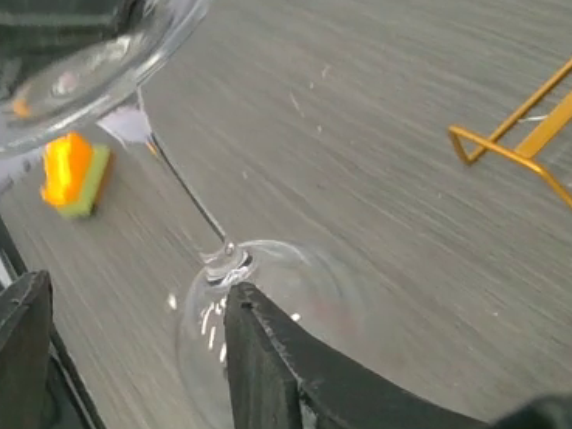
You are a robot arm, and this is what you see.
How far into the scene is point (527, 19), counting from the camera? In centimetres, please.

about 54.7cm

Checking: how far is the bowl seen at (313, 295) from my camera right now? In centimetres, please.

about 48.8cm

Camera-to-point (543, 24) range? In centimetres, please.

about 53.9cm

